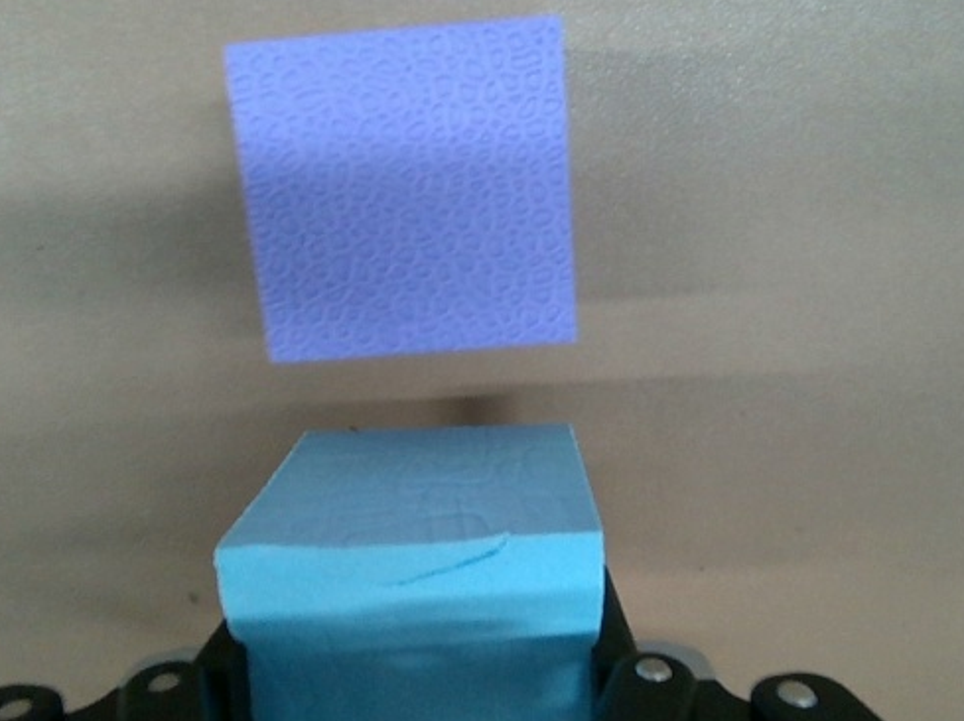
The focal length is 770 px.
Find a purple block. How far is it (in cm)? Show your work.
Position in the image: (407, 190)
Endpoints: (392, 29), (417, 353)
Size in the image = √((417 - 392)² + (353 - 29)²) = 325 px
Physical size ≈ 5.7 cm
Depth = focal length · physical size / size in the image = 770 · 5.7 / 325 = 13.5 cm
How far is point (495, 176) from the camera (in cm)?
13.4
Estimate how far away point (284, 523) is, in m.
0.128
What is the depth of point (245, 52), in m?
0.129
